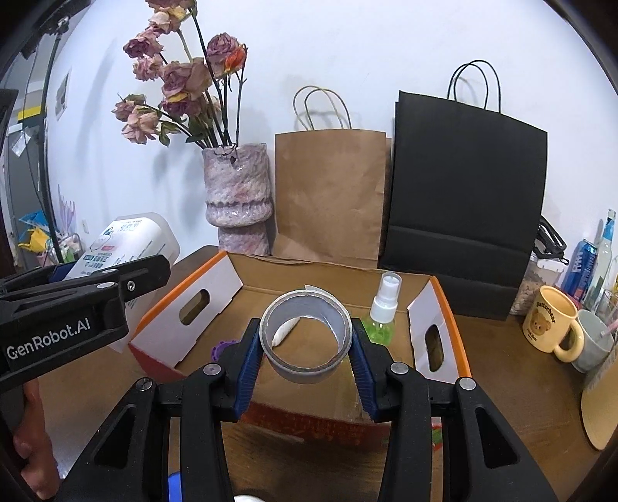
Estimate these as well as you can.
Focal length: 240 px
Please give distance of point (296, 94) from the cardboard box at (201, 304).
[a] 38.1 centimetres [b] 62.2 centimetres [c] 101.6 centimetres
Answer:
a
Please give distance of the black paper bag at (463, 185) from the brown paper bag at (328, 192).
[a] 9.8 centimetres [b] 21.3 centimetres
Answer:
b
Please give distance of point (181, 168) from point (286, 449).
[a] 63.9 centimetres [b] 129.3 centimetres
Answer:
a
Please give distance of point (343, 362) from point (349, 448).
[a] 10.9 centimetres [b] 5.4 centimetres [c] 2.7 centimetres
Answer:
a
